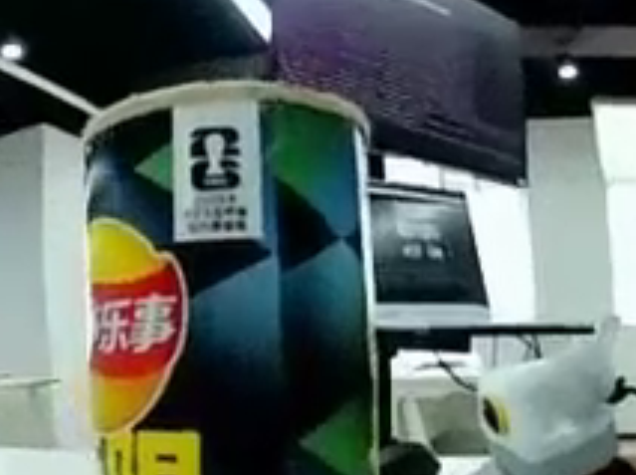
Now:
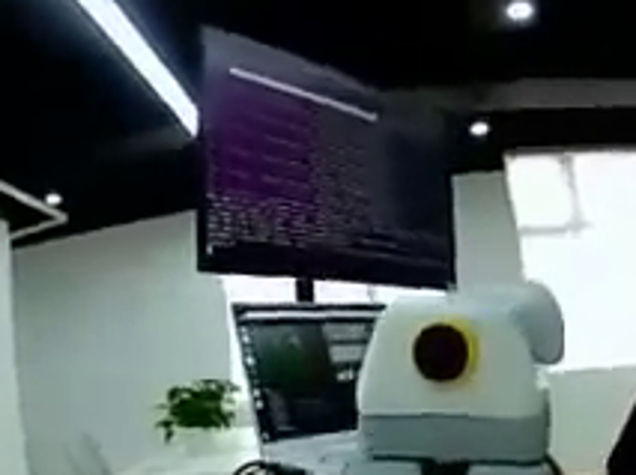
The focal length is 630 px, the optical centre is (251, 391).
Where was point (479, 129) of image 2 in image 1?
[566, 72]
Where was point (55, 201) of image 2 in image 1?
hidden
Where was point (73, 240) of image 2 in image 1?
hidden
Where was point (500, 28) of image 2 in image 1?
out of view
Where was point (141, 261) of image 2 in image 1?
hidden
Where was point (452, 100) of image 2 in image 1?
[536, 42]
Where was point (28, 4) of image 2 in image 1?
out of view
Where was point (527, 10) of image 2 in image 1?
out of view
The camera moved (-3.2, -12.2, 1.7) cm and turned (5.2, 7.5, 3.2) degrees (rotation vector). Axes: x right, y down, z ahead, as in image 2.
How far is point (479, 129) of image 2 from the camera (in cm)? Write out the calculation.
In image 1: (566, 72)
Lens distortion: too large to triangulate
Estimated depth ≈ 394.9 cm
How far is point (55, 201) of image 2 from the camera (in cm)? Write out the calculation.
In image 1: hidden, so can't triangulate
Estimated depth ≈ 466.6 cm
